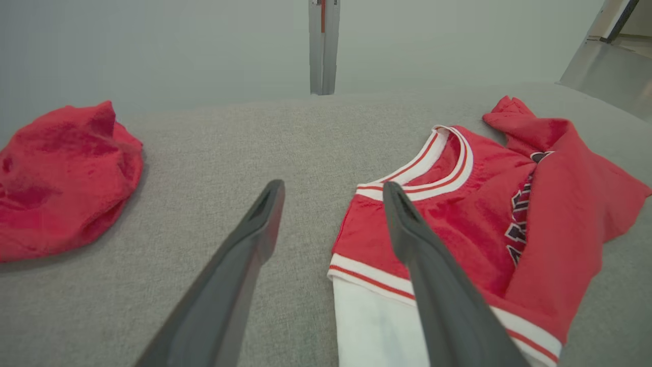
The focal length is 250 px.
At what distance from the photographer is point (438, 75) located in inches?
31.38

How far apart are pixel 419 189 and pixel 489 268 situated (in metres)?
0.084

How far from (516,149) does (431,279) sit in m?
0.300

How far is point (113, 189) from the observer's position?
0.681 feet

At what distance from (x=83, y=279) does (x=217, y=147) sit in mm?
173

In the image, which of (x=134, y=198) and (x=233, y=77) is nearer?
(x=134, y=198)

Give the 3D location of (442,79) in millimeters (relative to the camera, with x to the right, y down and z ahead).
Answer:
(383, -318, 809)

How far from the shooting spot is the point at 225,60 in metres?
0.615

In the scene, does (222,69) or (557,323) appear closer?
(557,323)

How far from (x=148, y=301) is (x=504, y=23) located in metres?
1.036

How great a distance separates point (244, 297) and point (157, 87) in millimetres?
723

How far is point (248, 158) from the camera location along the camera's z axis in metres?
0.281

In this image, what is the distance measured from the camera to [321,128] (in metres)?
0.333

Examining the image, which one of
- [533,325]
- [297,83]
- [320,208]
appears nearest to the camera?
[533,325]

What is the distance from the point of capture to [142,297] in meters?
0.170

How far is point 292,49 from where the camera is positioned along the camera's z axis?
0.638m

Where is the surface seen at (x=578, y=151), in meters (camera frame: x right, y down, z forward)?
(0.229, -0.022, 0.216)

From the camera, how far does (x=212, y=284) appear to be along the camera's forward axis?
0.207 feet

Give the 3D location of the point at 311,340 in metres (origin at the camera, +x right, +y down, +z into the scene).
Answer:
(-0.009, 0.107, 0.159)

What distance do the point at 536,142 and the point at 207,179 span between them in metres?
0.355

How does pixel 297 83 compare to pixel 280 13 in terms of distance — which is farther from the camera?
pixel 297 83

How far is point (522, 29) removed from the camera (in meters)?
0.763

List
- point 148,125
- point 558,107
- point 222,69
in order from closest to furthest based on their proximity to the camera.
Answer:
1. point 148,125
2. point 558,107
3. point 222,69
